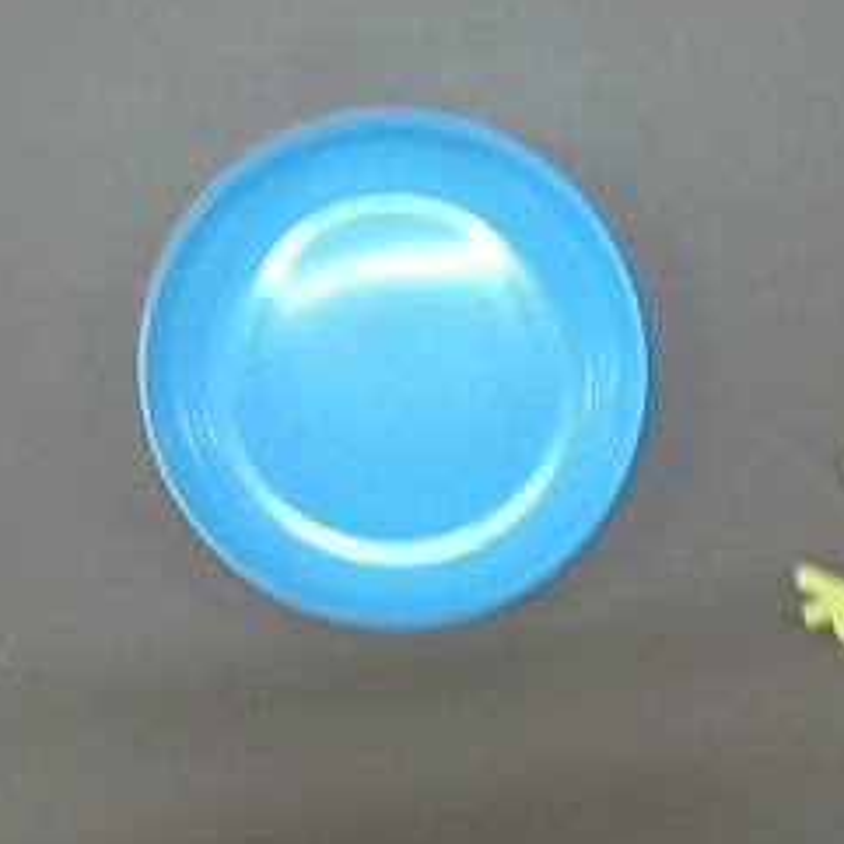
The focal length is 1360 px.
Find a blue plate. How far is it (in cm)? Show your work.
Position in the image: (393, 341)
Opposite edges: (393, 110), (393, 628)
Apparent size = 628 − 110 = 518 px
Physical size ≈ 20.0 cm
Depth = focal length × physical size / apparent size = 1360 × 20.0 / 518 = 52.5 cm
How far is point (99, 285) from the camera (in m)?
0.55
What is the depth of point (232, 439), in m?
0.55
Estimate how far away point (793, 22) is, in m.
0.53
